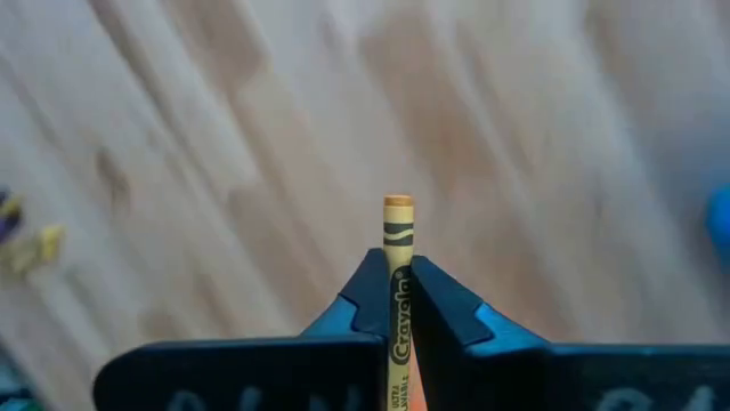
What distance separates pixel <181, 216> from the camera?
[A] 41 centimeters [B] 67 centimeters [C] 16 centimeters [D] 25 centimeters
[D] 25 centimeters
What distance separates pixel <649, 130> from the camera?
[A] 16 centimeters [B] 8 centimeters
[A] 16 centimeters
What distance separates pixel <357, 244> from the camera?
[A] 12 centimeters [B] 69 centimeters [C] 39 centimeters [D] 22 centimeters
[D] 22 centimeters
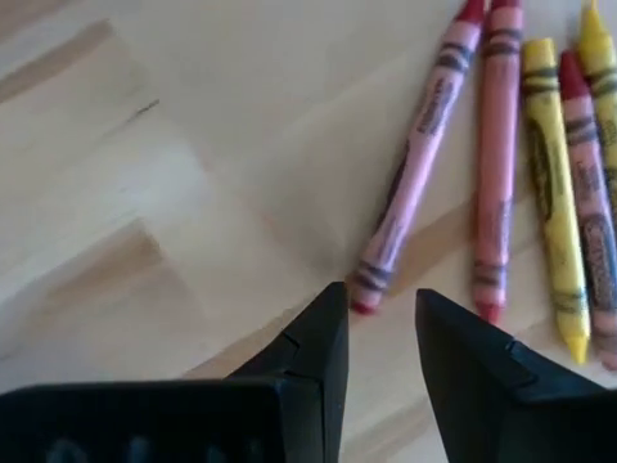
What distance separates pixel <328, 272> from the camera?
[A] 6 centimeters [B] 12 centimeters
[B] 12 centimeters
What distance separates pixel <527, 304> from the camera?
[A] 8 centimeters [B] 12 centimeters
[B] 12 centimeters
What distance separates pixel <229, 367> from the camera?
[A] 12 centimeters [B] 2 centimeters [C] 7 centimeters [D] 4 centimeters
[A] 12 centimeters
